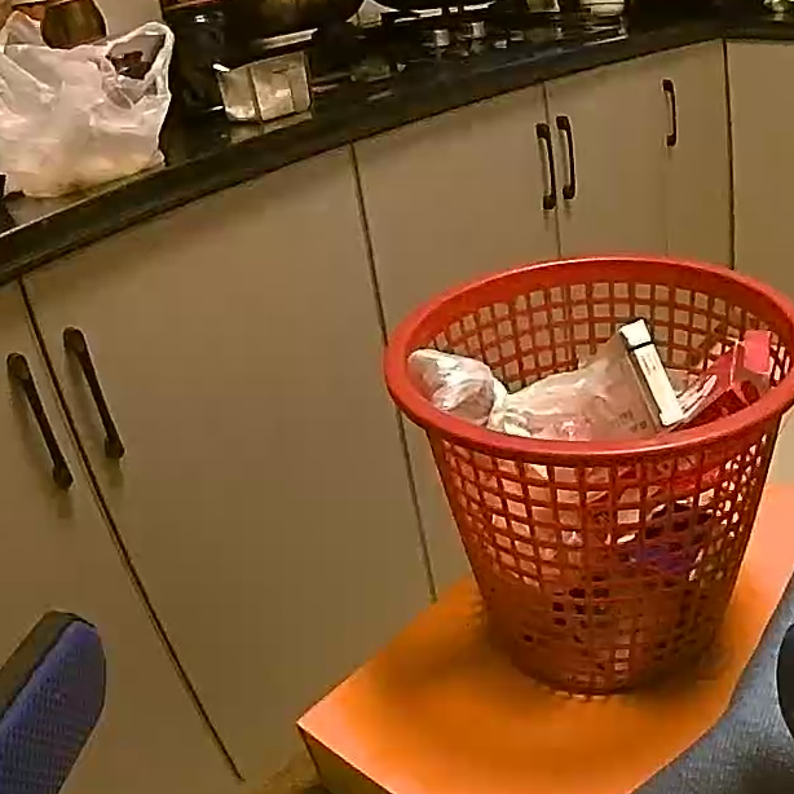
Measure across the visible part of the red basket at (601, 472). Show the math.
Actual size: about 23.7 cm
Edges: (558, 259), (715, 638)
Size in the image = sqrt((715 - 558)^2 + (638 - 259)^2) = 410 px
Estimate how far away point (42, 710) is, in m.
0.089
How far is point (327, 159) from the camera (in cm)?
80.9
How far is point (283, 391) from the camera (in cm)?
83.7
